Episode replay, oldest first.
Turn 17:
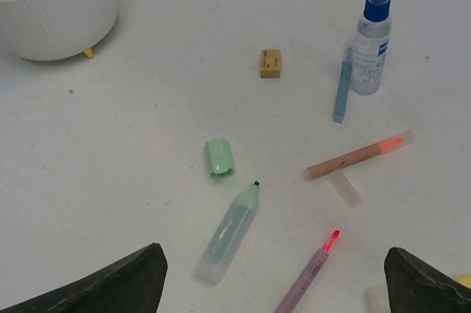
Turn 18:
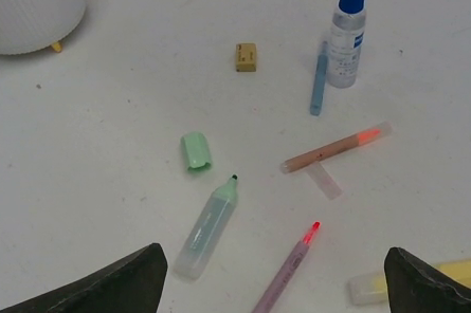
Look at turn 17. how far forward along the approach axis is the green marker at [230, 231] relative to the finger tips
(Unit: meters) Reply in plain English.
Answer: Roughly 0.14 m.
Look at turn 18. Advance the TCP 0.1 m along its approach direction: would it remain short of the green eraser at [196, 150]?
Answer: yes
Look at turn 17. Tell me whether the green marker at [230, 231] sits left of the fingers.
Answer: yes
